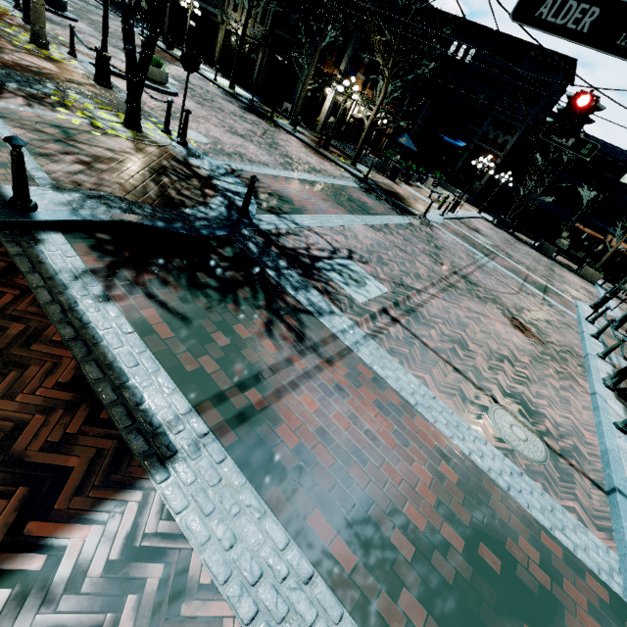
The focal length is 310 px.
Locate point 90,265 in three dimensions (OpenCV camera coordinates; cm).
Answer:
(-279, -61, 392)

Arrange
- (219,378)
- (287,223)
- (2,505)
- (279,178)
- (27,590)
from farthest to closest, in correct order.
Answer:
(279,178), (287,223), (219,378), (2,505), (27,590)

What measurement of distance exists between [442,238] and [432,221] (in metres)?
2.40

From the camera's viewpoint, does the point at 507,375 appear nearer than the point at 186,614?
No

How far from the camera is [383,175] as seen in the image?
796 inches

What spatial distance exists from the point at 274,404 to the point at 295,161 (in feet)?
40.7

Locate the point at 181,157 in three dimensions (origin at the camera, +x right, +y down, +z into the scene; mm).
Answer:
(-3317, -3933, 7891)

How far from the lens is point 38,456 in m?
2.29

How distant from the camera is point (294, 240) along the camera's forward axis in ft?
23.2

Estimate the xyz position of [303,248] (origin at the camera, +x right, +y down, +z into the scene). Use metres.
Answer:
(-0.23, -1.45, 6.96)

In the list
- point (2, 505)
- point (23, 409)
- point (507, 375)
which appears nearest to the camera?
point (2, 505)

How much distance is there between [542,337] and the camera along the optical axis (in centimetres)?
920

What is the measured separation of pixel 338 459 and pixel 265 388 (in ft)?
3.60

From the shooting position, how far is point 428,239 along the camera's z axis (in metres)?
12.6

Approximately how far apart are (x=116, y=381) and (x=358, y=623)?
280cm

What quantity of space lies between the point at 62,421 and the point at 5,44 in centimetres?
1229

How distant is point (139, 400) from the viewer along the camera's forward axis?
2.89 m

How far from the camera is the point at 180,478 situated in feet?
8.37

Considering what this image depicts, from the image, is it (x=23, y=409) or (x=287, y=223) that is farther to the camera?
(x=287, y=223)

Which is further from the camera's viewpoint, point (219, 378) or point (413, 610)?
point (219, 378)

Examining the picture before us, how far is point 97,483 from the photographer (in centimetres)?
231

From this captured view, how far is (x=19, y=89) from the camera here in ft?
22.3

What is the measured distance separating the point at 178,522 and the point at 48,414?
1.36m
